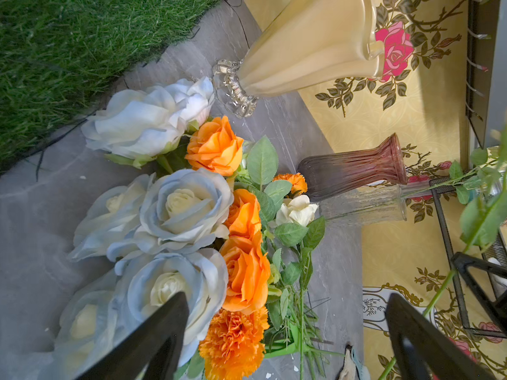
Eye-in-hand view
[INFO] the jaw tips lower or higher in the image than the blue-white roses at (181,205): lower
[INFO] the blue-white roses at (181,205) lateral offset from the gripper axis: left: 8.3cm
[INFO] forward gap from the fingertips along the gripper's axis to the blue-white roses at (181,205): 8.4cm
